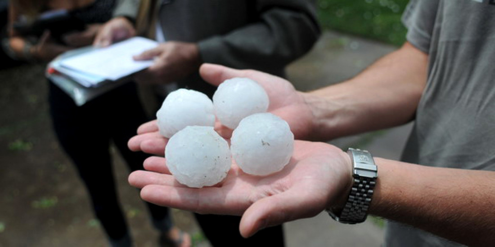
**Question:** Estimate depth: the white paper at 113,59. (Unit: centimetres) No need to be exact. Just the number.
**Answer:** 111

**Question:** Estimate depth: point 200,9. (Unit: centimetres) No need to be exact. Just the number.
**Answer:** 99

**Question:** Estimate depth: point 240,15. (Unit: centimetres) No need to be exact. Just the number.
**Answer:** 104

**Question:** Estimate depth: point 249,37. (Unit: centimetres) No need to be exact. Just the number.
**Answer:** 100

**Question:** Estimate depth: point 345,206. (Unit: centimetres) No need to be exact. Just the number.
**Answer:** 68

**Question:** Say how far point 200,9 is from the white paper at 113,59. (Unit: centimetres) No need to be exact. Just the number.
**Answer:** 26

